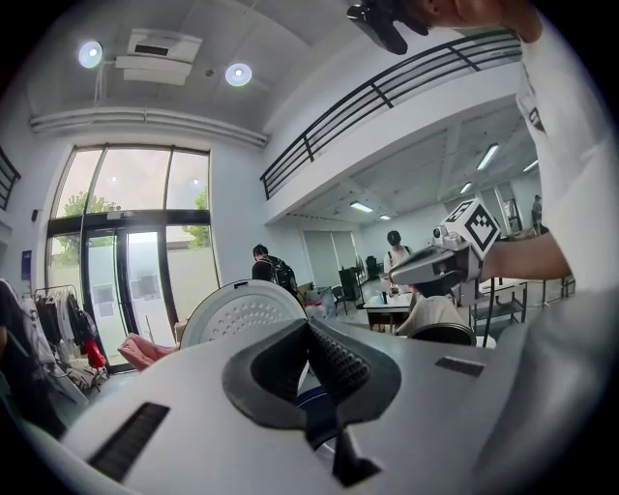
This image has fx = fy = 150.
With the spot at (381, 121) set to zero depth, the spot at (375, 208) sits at 9.9 ft.
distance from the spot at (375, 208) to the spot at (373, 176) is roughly 6.9 ft
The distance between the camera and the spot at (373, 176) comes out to 8.3 ft.
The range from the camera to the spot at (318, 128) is 7.3 ft.
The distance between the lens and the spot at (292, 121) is 8.7 ft.
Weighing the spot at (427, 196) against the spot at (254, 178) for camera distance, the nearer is the spot at (254, 178).
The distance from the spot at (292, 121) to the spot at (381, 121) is 7.1 ft.
